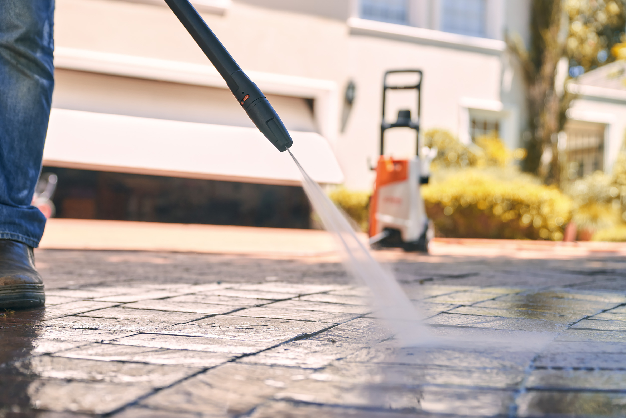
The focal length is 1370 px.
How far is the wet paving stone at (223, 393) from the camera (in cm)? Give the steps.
Endpoints: (142, 402), (305, 371)
True size ≈ 23.4 cm
Apparent size = √((305 - 142)² + (402 - 371)²) = 166 px
Distance = focal length · true size / apparent size = 1370 · 23.4 / 166 = 193.1 cm
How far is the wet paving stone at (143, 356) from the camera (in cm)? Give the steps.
Endpoints: (65, 350), (227, 360)
True size ≈ 28.2 cm
Apparent size = √((227 - 65)² + (360 - 350)²) = 162 px
Distance = focal length · true size / apparent size = 1370 · 28.2 / 162 = 238.5 cm
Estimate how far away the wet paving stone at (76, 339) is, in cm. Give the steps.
Endpoints: (42, 330), (131, 334)
True size ≈ 17.4 cm
Apparent size = √((131 - 42)² + (334 - 330)²) = 89 px
Distance = focal length · true size / apparent size = 1370 · 17.4 / 89 = 267.8 cm
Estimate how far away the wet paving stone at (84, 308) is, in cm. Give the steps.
Endpoints: (42, 319), (118, 303)
True size ≈ 20.3 cm
Apparent size = √((118 - 42)² + (319 - 303)²) = 78 px
Distance = focal length · true size / apparent size = 1370 · 20.3 / 78 = 356.6 cm
